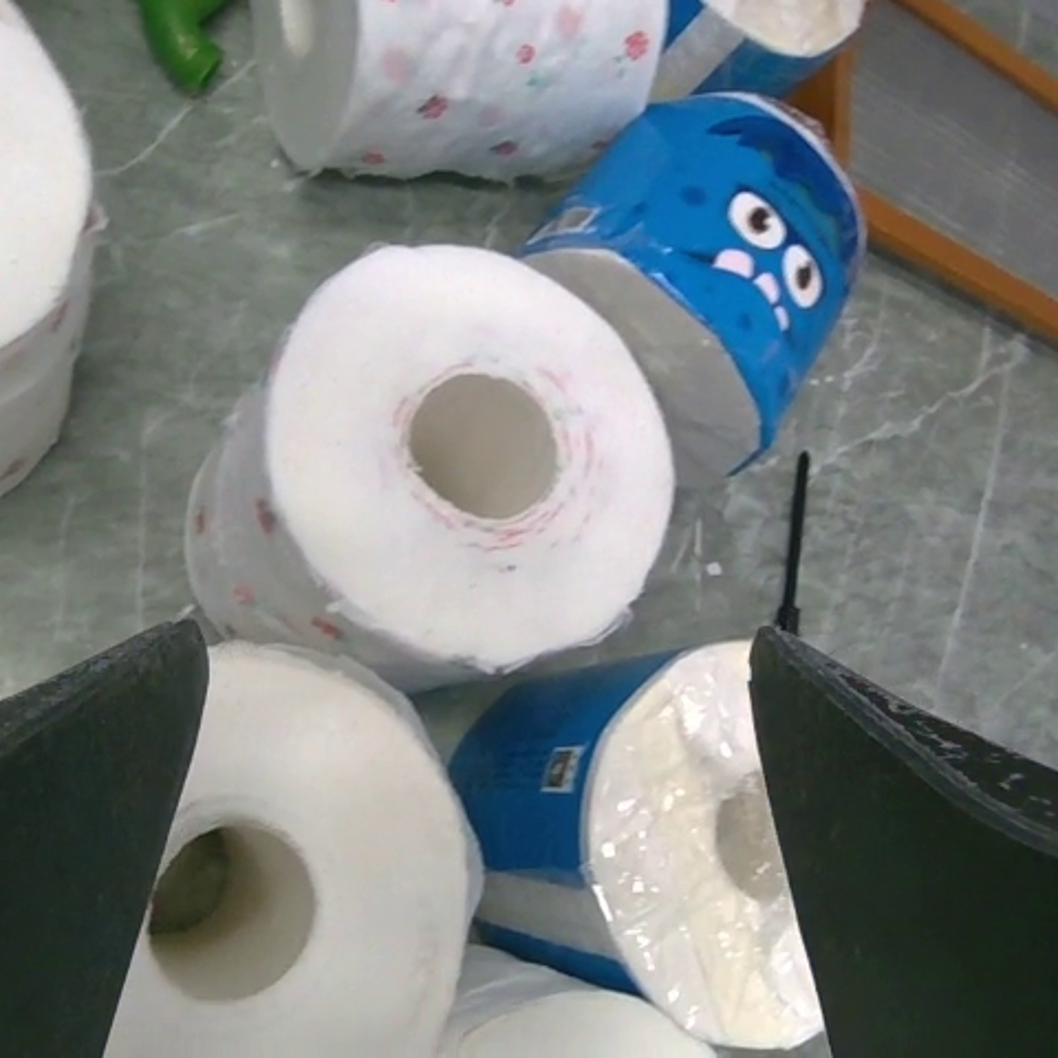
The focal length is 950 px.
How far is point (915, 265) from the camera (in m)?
0.524
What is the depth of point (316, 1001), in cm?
20.1
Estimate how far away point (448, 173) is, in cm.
39.1
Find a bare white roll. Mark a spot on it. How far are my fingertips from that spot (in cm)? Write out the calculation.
Where the fingertips would meet: pixel (474, 646), depth ≈ 14.9 cm
Bare white roll: pixel (415, 87), depth ≈ 29.8 cm
Forward = object depth - fingertip depth = 29.8 - 14.9 = 14.9 cm
Right of the fingertips ≈ -2.5 cm
Down from the fingertips ≈ -15.8 cm
Straight-line distance = √(forward² + right² + down²) = √(14.9² + (-2.5)² + (-15.8)²) = 21.9 cm
